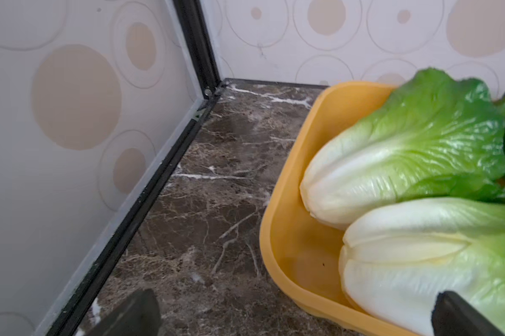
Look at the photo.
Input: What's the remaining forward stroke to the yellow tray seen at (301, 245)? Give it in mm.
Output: 146 mm.
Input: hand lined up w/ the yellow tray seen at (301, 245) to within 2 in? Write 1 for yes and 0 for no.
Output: 0
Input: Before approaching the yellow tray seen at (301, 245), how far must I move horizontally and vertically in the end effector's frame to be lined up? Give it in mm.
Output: Right by 8 mm, then down by 120 mm.
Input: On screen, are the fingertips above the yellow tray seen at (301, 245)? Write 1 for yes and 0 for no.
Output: 0.
